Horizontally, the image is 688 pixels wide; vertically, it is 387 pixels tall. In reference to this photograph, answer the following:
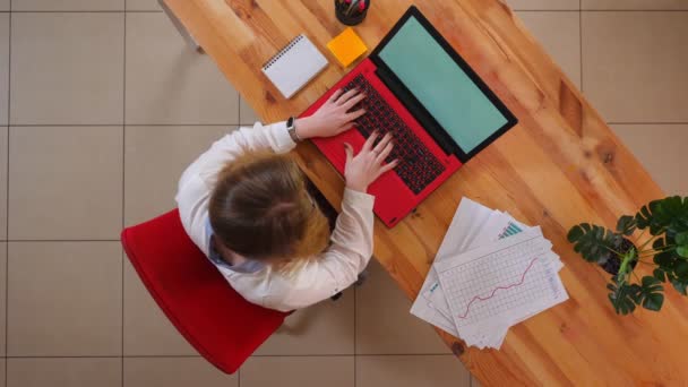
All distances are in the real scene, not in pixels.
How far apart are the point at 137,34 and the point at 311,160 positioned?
1.21m

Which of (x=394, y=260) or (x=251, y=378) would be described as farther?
(x=251, y=378)

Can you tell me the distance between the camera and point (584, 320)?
1277 mm

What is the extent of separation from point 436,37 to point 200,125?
3.75ft

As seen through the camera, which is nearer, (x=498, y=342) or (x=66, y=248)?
(x=498, y=342)

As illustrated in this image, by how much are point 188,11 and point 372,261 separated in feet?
3.83

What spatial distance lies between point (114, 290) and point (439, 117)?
1498 millimetres

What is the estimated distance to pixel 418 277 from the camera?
1.29 meters

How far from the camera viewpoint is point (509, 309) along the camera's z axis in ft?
4.20

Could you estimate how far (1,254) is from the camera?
2.06 metres

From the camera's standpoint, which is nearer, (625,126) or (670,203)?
(670,203)

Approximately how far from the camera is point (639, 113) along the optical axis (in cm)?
211

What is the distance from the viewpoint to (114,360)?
2.05m

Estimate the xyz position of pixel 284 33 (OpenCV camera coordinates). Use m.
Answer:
(-0.15, -0.40, 1.29)

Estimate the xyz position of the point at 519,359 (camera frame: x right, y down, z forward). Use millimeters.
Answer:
(431, 406, 1273)

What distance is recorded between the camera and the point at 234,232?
100cm

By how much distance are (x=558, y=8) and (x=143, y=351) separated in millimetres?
2154

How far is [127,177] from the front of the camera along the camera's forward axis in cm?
206

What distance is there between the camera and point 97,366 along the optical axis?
205cm

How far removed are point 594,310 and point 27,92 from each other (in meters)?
2.15

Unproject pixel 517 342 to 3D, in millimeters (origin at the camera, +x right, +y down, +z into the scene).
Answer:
(426, 365, 1274)
